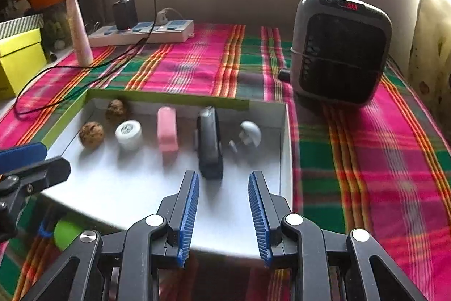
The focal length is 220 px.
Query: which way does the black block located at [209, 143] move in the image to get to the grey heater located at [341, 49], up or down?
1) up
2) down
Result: 1
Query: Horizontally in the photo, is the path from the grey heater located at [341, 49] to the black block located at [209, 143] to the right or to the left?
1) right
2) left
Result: 2
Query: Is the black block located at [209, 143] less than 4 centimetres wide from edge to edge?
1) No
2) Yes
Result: 2
